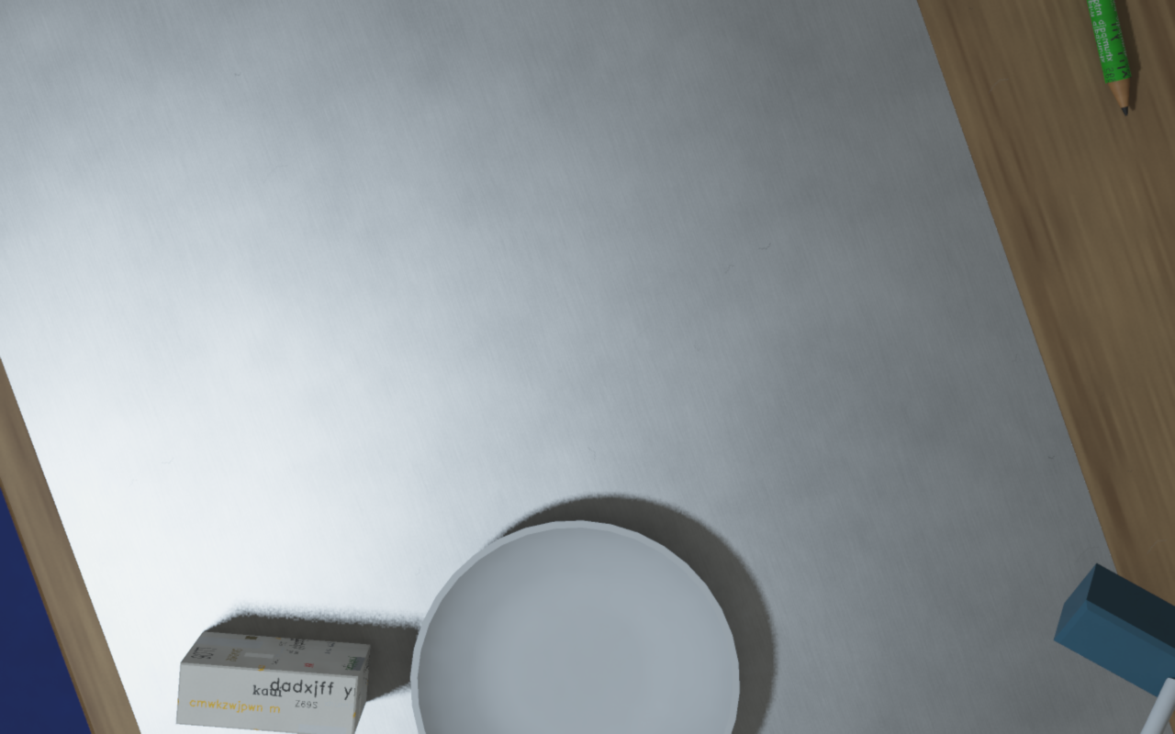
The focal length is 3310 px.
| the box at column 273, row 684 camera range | 4.5ft |
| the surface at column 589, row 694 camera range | 4.8ft |
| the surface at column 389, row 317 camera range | 4.8ft |
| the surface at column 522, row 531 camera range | 4.7ft |
